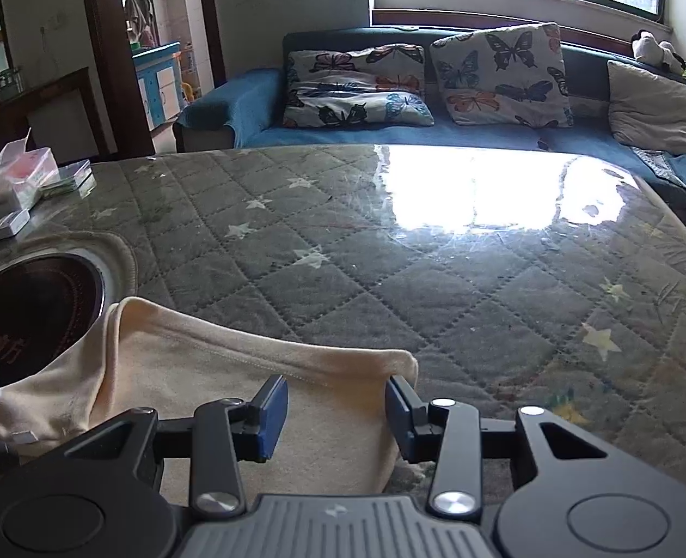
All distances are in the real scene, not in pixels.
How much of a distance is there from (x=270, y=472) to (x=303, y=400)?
0.039m

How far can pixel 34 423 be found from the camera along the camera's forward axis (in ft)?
0.511

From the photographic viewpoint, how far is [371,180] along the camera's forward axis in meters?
0.368

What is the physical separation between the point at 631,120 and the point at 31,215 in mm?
2107

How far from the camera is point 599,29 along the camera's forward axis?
1.837 m

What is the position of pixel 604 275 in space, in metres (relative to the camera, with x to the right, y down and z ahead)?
(0.184, -0.003, 0.243)

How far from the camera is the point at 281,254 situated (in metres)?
0.284

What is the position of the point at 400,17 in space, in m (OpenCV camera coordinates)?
(0.315, -1.406, 1.847)

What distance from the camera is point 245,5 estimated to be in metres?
1.635

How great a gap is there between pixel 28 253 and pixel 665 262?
593 millimetres

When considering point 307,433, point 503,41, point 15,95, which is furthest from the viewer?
point 15,95

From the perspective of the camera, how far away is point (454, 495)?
59 millimetres

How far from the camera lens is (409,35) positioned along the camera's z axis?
1.569 meters

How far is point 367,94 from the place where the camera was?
151.5 centimetres

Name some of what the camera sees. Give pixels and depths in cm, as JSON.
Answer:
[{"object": "table", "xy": [445, 264], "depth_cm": 26.4}, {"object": "round dark cooktop", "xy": [9, 313], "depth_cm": 26.2}]

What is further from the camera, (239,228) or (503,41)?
(503,41)

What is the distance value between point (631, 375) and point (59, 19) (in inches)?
113.70
